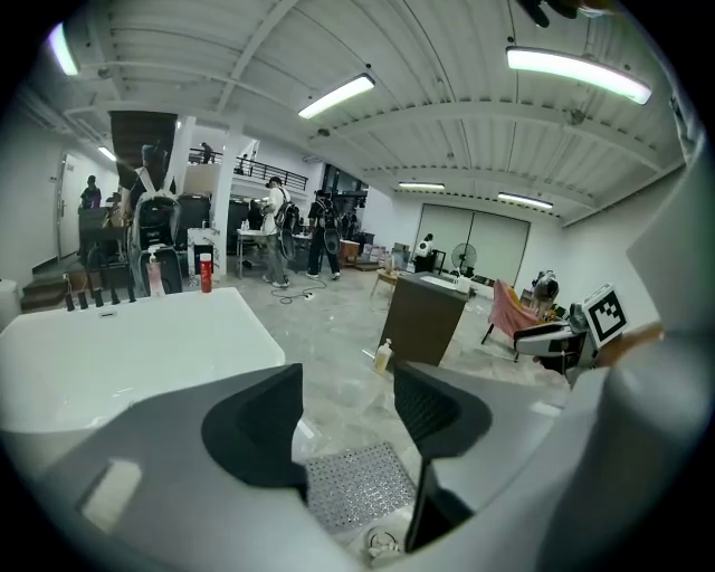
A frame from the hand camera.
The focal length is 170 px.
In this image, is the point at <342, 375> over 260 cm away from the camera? nope
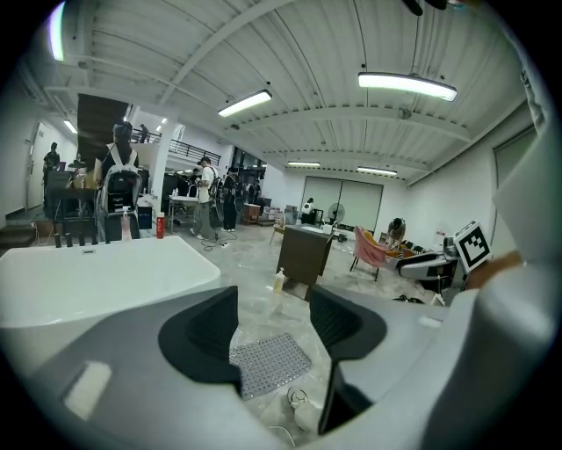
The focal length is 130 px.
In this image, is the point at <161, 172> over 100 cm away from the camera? yep
